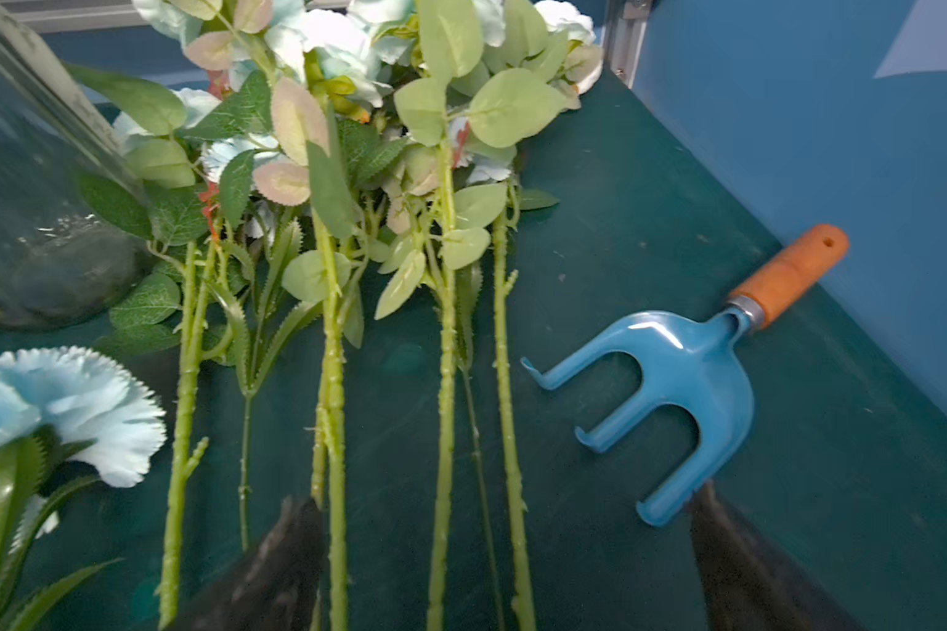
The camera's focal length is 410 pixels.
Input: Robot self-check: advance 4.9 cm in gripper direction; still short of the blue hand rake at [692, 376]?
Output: yes
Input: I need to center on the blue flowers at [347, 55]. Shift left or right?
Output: left
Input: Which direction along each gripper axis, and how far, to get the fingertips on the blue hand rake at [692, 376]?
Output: 9.4 cm right, 3.6 cm down, 10.1 cm forward
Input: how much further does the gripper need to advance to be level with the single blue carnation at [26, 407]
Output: 4.5 cm
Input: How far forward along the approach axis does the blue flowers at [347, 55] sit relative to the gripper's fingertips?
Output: 20.0 cm
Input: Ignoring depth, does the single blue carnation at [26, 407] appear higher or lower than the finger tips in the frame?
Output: higher
